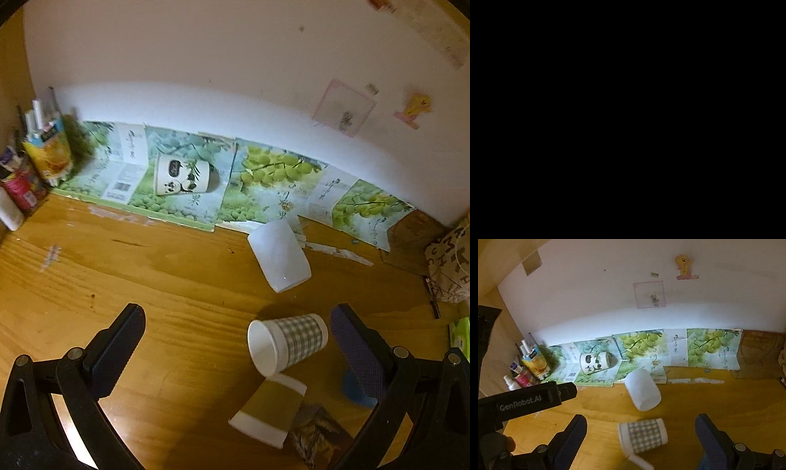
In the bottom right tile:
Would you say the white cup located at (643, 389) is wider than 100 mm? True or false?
False

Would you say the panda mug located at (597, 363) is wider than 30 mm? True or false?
True

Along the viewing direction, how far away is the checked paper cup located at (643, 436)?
Roughly 25.5 cm

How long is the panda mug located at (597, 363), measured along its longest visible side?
Roughly 10.4 cm

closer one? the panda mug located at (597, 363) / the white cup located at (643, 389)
The white cup

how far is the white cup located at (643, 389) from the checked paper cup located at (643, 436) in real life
Roughly 11.2 cm

